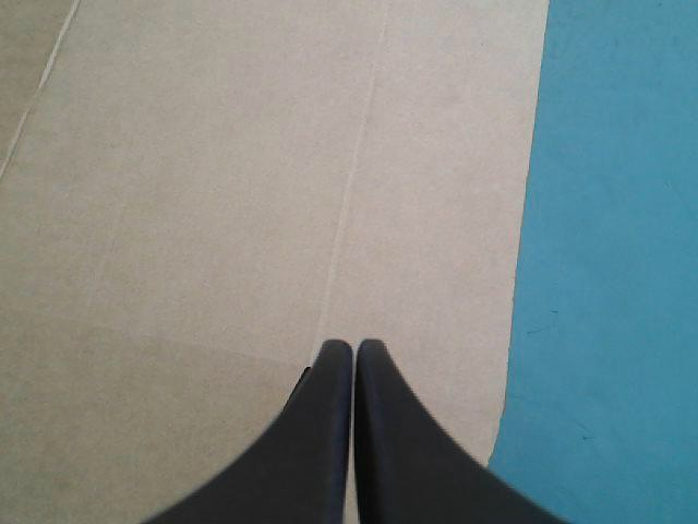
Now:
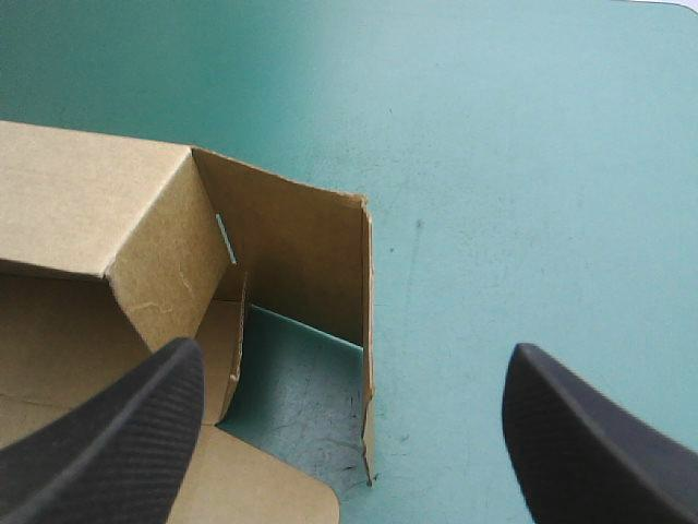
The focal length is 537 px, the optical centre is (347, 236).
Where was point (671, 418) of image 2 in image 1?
out of view
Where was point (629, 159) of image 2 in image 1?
out of view
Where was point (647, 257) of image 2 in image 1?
out of view
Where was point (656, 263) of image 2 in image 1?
out of view
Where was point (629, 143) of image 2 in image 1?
out of view
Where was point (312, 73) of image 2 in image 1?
out of view
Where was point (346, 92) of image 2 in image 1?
out of view
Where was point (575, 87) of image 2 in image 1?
out of view
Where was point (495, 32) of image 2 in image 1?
out of view
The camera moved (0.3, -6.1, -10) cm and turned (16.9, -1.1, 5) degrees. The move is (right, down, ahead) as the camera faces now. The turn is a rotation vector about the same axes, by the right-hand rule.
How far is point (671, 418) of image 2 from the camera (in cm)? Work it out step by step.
Same point in image 1: out of view, so can't triangulate
Depth by eye: about 39.8 cm
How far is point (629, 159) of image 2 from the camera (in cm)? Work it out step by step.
Same point in image 1: out of view, so can't triangulate
Depth by eye: about 52.6 cm
